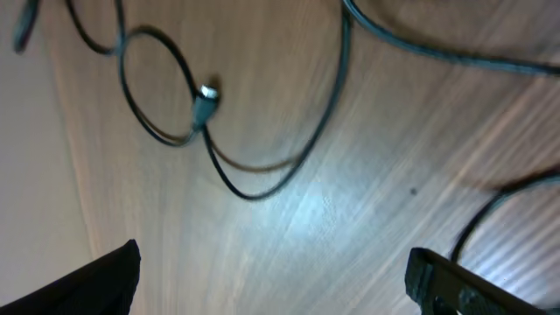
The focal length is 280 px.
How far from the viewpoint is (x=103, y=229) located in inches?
22.06

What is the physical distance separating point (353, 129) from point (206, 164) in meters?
0.177

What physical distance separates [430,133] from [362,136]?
4.6 cm

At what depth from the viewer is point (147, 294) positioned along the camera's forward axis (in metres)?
0.577

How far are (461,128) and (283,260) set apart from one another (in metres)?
0.224

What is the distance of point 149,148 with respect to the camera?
36.7cm

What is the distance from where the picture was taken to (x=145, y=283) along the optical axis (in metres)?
0.559

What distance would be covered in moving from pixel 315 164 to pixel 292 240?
98mm

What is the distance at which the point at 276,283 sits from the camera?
0.343 metres

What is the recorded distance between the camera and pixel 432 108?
18.4cm

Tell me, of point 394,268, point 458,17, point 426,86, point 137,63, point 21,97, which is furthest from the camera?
point 21,97

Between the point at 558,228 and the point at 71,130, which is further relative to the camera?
the point at 71,130

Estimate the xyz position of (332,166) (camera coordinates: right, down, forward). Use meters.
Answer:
(0.047, 0.008, 0.240)

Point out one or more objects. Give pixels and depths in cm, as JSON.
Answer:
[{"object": "small plug", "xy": [206, 101], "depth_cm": 26.7}]

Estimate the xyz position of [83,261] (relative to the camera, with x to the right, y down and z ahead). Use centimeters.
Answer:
(-45.2, 24.4, 65.6)

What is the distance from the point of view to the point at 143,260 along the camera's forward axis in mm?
521

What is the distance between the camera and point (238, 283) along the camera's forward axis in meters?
0.387

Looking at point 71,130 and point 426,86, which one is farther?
point 71,130
